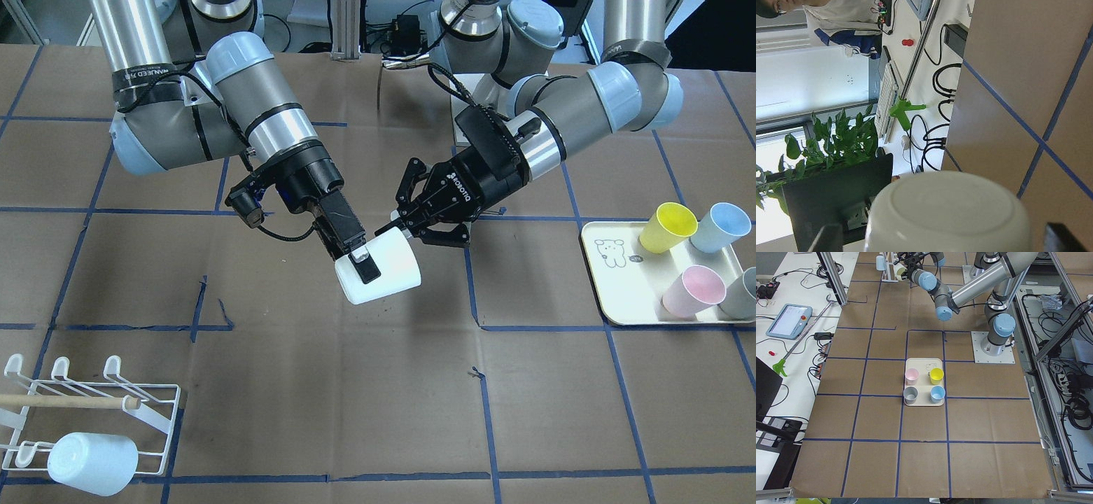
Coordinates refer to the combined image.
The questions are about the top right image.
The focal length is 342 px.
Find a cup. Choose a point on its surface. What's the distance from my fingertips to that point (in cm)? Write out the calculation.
Where the fingertips would meet: at (940, 232), depth ≈ 16.0 cm
Cup: at (943, 234), depth ≈ 10.2 cm
Ahead = object depth − fingertip depth = 10.2 − 16.0 = -5.8 cm
Right of the fingertips ≈ -0.4 cm
Down from the fingertips ≈ -2.0 cm
Distance = √(ahead² + right² + down²) = √((-5.8)² + (-0.4)² + (-2.0)²) = 6.1 cm
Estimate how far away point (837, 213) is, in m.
1.08
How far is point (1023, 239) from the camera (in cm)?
11.6
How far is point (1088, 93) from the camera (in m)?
0.41
